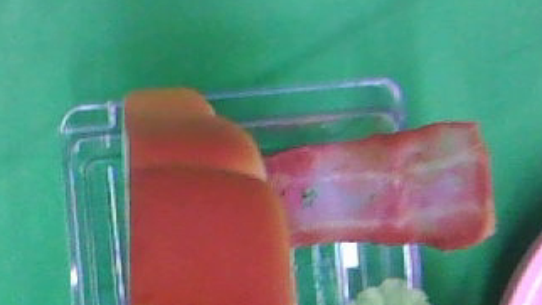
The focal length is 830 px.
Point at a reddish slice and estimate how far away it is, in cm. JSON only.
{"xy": [413, 184], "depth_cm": 31.2}
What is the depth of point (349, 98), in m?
0.37
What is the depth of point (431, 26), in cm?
37.0
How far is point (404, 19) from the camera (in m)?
0.37
